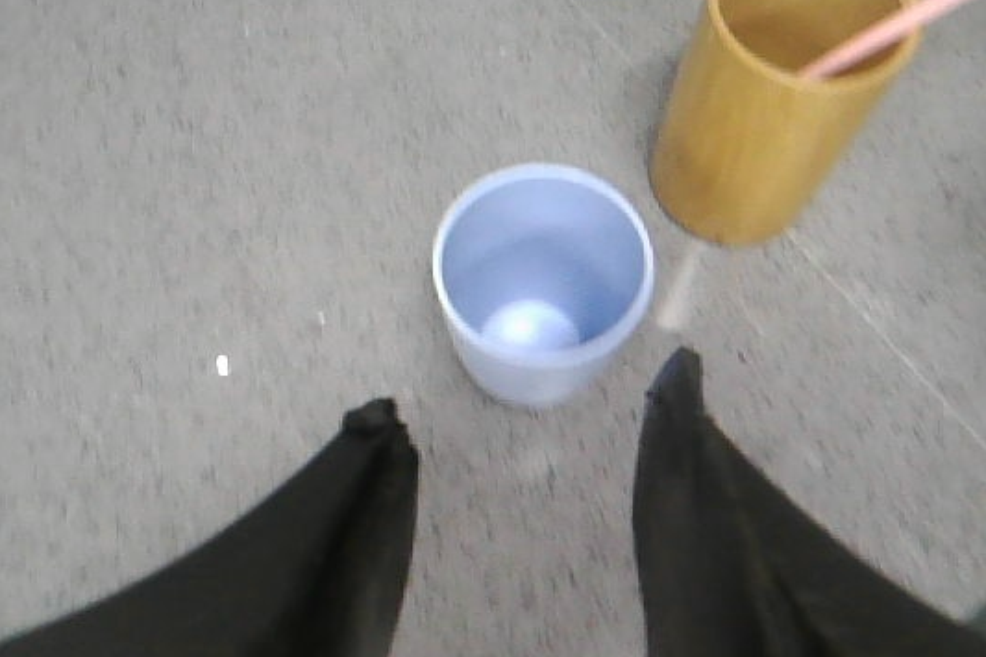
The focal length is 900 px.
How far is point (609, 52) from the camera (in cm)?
48.9
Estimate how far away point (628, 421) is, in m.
0.405
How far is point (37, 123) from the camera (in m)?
0.453
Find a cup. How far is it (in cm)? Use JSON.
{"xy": [541, 250], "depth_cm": 38.2}
